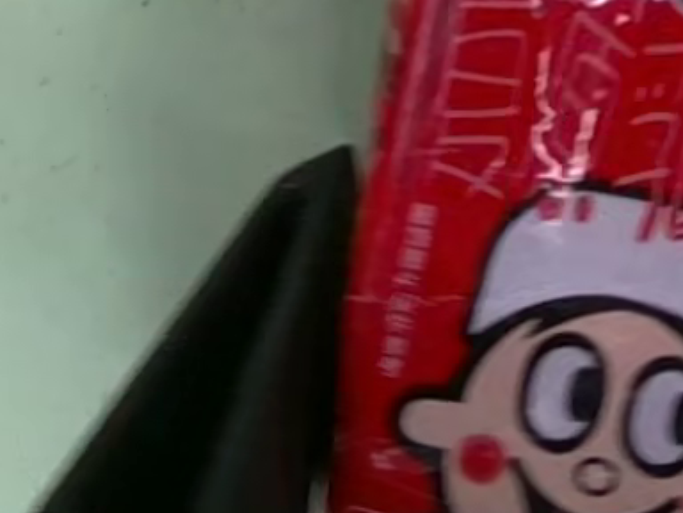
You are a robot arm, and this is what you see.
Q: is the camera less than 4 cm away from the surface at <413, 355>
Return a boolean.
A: False
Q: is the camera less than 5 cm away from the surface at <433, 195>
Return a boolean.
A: False
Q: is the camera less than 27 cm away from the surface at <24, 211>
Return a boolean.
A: True
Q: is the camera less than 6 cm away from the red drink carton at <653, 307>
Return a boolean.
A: False
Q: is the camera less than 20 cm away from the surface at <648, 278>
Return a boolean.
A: True
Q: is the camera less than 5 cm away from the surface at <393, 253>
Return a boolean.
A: False
